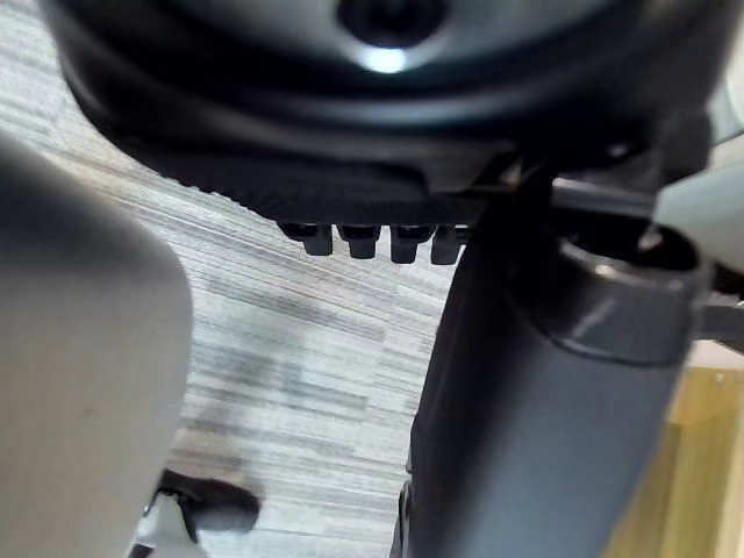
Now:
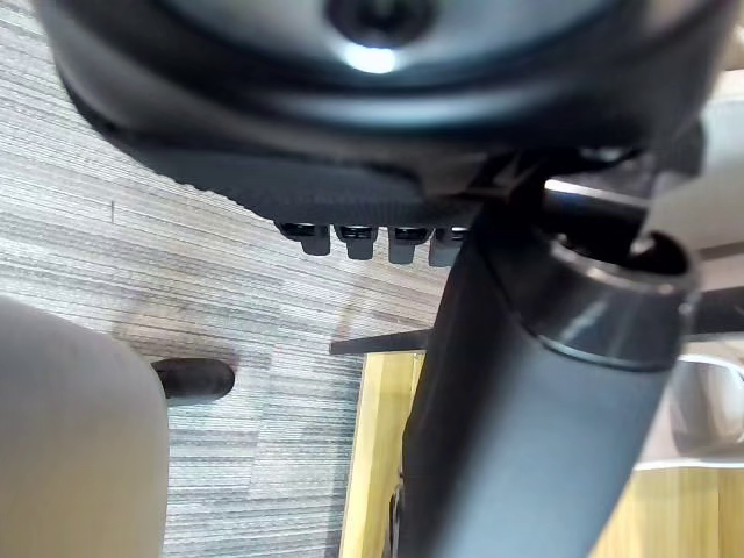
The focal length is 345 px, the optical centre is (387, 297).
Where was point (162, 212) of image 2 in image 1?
hidden
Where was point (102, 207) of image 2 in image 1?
hidden
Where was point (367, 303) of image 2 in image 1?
hidden
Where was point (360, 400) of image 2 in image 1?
hidden
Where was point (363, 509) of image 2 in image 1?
hidden
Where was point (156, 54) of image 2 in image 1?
on the gripper
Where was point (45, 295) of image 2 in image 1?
[220, 252]
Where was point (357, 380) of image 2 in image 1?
hidden
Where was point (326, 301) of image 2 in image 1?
[435, 286]
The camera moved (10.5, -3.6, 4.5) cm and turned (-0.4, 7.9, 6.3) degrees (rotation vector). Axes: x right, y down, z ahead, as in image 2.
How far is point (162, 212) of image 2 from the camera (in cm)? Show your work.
In image 1: hidden, so can't triangulate
Estimated depth ≈ 49.4 cm
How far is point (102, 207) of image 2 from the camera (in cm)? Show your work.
In image 1: hidden, so can't triangulate
Estimated depth ≈ 46.2 cm
